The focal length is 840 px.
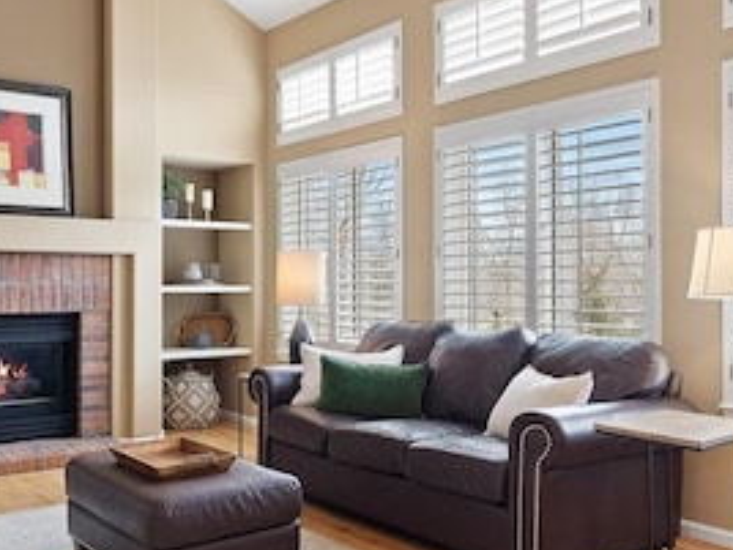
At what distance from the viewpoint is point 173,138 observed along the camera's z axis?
6.61m

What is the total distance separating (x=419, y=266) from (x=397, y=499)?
6.56ft

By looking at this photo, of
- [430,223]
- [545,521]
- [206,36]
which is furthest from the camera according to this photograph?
[206,36]

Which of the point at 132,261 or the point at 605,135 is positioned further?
the point at 132,261

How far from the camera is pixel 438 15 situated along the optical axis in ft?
17.8

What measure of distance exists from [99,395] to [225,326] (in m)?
1.41

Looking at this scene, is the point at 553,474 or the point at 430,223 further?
the point at 430,223

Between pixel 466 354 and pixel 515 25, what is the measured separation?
1948 mm

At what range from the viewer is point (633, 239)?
13.9ft

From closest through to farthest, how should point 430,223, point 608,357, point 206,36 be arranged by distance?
point 608,357 → point 430,223 → point 206,36

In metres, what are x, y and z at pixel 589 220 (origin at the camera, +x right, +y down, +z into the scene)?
(1.18, -0.29, 4.44)

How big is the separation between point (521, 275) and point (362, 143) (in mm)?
1791

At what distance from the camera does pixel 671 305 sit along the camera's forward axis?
4.06m

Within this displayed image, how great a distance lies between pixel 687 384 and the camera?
13.0ft

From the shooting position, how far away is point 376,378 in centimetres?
447

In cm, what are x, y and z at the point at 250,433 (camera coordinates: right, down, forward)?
(-91, 125, 662)

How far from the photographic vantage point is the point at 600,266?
14.4 ft

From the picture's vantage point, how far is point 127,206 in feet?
20.2

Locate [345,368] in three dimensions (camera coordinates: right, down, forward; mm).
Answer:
(-109, 500, 4505)

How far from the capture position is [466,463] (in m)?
3.48

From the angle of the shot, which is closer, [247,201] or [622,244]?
[622,244]

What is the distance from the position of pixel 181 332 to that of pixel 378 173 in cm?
239

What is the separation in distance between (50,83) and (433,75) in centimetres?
274
